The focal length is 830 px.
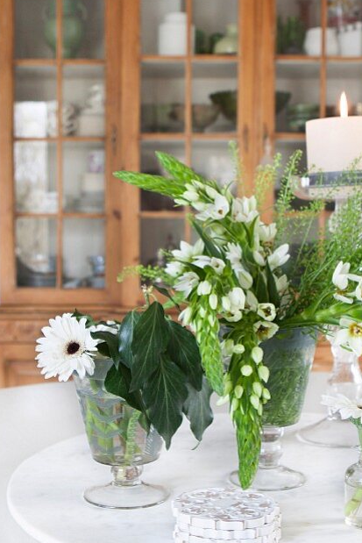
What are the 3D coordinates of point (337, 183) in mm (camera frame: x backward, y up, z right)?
(-1018, 109, 195)

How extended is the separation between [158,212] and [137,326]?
1987 mm

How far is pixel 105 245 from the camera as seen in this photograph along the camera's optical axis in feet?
9.49

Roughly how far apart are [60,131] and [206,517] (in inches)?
89.7

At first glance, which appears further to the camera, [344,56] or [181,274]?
[344,56]

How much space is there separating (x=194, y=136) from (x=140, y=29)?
40 cm

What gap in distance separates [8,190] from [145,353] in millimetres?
2159

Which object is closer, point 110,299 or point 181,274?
point 181,274

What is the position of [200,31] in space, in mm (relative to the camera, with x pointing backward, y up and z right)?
(-2730, 809, 63)

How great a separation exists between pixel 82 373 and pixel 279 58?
6.86 feet

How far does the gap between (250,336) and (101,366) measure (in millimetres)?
152

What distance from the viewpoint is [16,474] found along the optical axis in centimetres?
98

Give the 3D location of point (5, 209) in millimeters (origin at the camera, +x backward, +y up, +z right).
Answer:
(-2871, 216, -601)

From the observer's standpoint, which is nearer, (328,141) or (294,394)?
(294,394)

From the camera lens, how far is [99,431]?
0.87 m

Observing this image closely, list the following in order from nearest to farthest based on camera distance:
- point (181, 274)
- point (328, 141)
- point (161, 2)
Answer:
1. point (181, 274)
2. point (328, 141)
3. point (161, 2)

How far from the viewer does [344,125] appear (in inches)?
43.6

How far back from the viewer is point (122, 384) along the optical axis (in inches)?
32.1

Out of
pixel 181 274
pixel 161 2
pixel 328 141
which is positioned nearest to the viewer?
pixel 181 274

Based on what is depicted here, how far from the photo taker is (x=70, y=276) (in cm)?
291

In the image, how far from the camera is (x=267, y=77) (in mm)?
2701

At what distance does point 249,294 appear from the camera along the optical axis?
0.83 metres

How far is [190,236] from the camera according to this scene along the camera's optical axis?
283 cm
